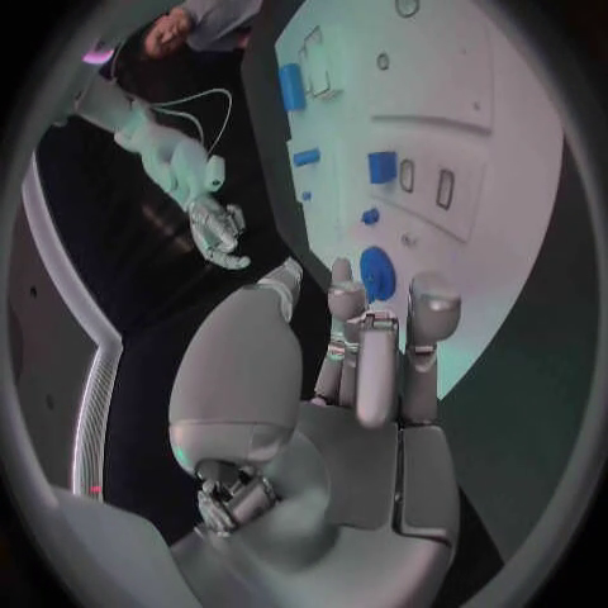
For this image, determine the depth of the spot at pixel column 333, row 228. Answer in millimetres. 303mm
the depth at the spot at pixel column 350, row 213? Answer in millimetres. 237mm
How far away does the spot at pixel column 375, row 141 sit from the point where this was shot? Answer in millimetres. 136mm
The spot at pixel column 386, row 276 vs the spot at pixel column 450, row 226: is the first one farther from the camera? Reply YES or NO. YES
